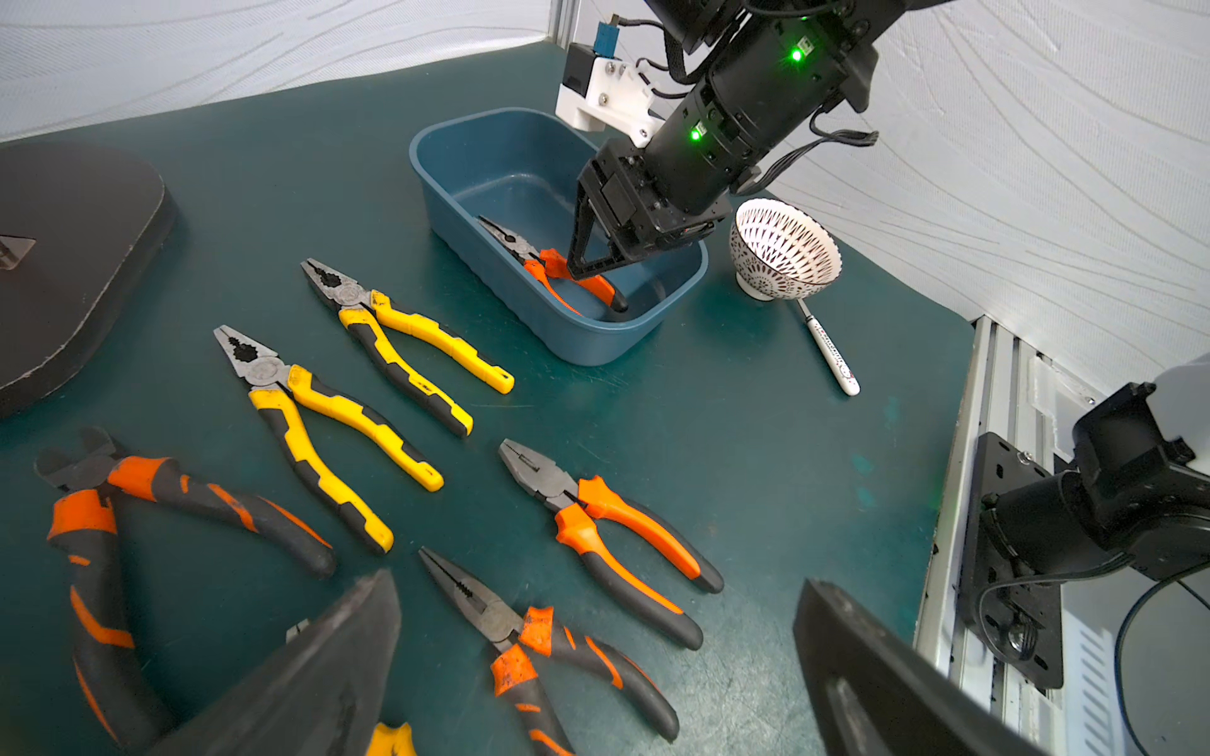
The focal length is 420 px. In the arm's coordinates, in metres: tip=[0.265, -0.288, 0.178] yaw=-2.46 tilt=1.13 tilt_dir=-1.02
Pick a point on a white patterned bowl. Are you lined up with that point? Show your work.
White patterned bowl: pixel (785, 252)
Spot straight below the gripper: (522, 662)
Error right in the image ≈ 0.245 m
Error up in the image ≈ 0.348 m
Image right, in the arm's axes = (cos(yaw), sin(yaw)) = (cos(-2.46), sin(-2.46)) = (-0.777, -0.630)
Image up, in the arm's axes = (-sin(yaw), cos(yaw)) = (0.630, -0.777)
Move = error right × image right + error up × image up = 0.245 × (-0.777, -0.630) + 0.348 × (0.630, -0.777) = (0.029, -0.425) m
New position = tip + move = (0.265, -0.288) + (0.029, -0.425) = (0.294, -0.713) m
Distance to move = √(0.029² + (-0.425)²) = 0.426 m
Lined up (within 0.02 m)? 0.426 ≥ 0.02, so no
